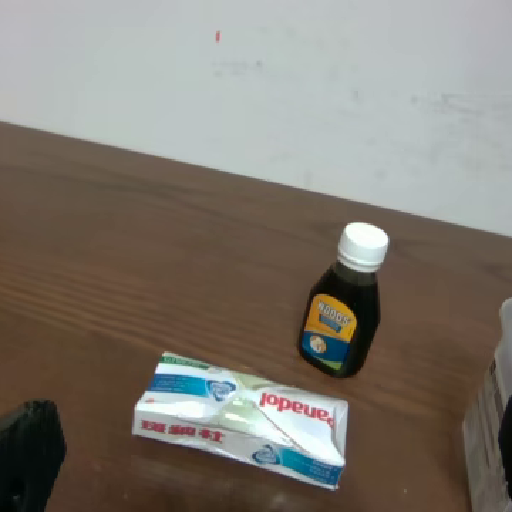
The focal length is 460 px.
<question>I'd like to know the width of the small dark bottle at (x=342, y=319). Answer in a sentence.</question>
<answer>I'd say 1.8 in.</answer>
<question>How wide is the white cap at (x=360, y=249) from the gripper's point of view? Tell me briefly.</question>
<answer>Best guess: 1.2 in.</answer>
